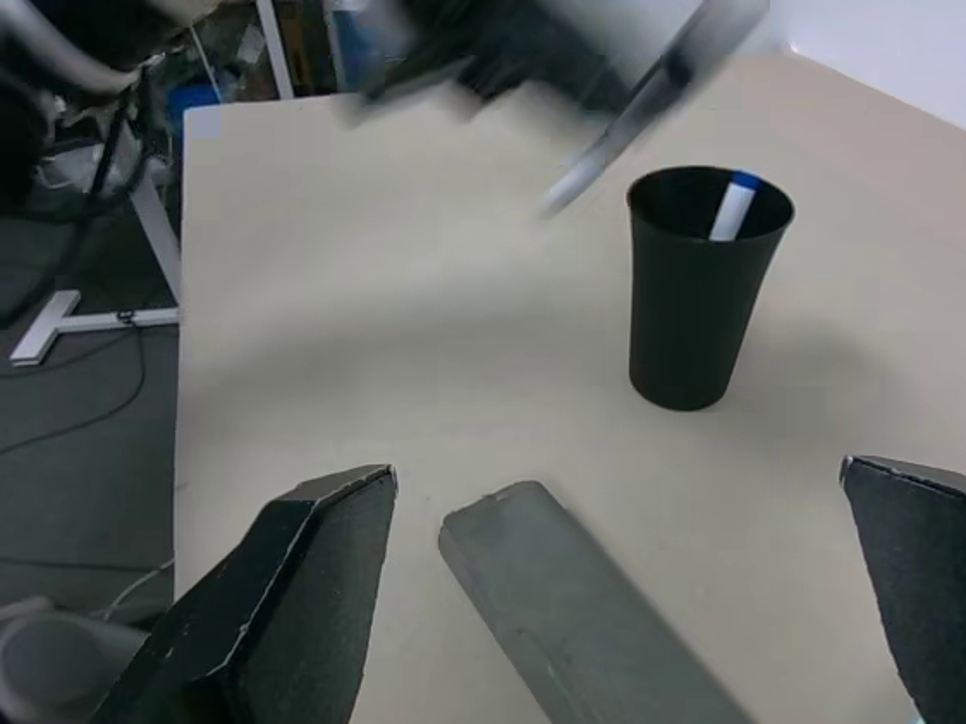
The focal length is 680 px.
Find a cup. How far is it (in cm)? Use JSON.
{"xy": [693, 300], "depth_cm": 33.1}
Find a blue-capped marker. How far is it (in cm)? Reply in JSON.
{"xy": [736, 205], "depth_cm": 33.0}
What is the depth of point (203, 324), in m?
0.433
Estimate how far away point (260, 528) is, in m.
0.074
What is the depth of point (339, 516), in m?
0.081
